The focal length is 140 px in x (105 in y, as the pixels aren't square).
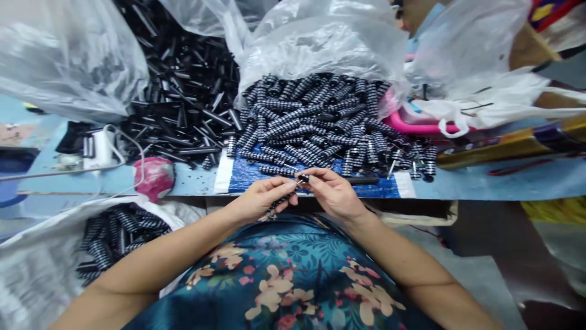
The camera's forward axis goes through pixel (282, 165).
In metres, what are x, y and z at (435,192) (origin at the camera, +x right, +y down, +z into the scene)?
(0.373, 0.089, 0.349)

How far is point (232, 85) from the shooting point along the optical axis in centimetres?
42.5

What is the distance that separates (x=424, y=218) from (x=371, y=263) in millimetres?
401

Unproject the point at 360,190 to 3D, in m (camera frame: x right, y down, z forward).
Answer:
(0.191, 0.084, 0.351)

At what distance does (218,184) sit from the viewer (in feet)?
1.183

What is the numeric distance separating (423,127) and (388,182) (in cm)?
18.8

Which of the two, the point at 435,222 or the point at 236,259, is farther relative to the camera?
the point at 435,222

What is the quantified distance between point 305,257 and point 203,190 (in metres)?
0.295

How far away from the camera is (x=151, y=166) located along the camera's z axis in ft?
1.127

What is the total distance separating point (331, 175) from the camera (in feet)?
0.828

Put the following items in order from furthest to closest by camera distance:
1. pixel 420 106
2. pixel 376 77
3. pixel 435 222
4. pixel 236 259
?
pixel 435 222, pixel 420 106, pixel 376 77, pixel 236 259

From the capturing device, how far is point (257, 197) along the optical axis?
219mm

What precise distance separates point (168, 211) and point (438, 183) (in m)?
0.677

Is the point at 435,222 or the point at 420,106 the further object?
the point at 435,222

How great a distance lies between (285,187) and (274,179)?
34 millimetres

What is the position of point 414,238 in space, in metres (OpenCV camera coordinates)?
(0.897, 0.666, 0.971)

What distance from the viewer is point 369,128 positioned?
1.165 ft

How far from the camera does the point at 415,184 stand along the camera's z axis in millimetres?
357

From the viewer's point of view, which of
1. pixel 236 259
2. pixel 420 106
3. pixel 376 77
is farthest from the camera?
pixel 420 106

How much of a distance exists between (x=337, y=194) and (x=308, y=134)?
0.215 metres

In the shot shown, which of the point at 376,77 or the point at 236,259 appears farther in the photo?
the point at 376,77

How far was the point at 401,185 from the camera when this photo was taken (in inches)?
13.63

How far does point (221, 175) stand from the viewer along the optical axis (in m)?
0.364
